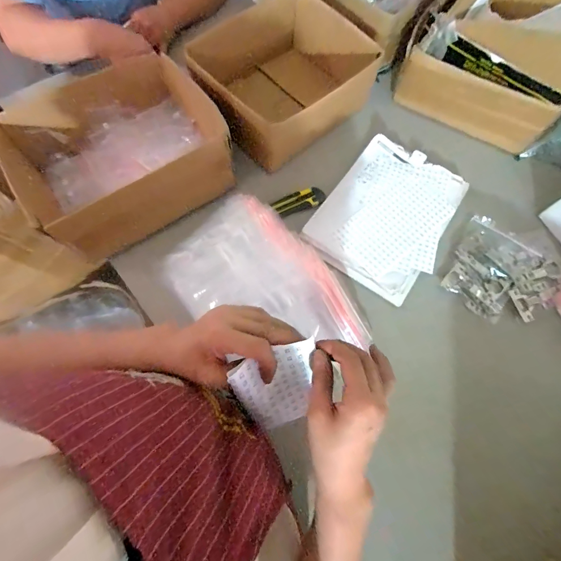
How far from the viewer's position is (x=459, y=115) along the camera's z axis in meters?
0.699

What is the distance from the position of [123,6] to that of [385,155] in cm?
78.7

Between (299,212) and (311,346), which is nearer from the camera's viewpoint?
(311,346)

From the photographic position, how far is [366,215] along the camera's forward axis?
2.073 feet

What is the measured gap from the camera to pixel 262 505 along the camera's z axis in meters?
0.262

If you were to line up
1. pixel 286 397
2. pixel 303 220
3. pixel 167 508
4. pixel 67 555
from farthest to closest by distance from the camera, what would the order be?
1. pixel 303 220
2. pixel 286 397
3. pixel 167 508
4. pixel 67 555

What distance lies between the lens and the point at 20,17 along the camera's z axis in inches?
28.15

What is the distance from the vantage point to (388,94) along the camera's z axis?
30.15 inches

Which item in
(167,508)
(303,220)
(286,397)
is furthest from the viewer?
(303,220)

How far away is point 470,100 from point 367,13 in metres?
0.301

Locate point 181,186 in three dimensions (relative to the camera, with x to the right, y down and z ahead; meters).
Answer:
(-0.167, -0.160, 0.553)

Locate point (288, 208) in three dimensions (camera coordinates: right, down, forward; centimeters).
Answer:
(1.6, -14.3, 63.4)

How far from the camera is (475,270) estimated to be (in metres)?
0.594

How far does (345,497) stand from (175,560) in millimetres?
149

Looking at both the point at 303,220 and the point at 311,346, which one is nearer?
the point at 311,346

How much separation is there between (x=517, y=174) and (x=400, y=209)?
29.4 cm

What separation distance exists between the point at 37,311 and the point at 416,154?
115.3 cm

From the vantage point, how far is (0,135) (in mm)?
578

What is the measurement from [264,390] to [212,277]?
0.816 ft

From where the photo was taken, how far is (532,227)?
0.650 metres

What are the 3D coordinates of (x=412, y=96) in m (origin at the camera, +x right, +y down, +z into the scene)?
(0.299, -0.414, 0.719)

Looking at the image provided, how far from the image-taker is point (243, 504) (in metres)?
0.254

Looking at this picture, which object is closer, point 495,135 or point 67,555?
point 67,555
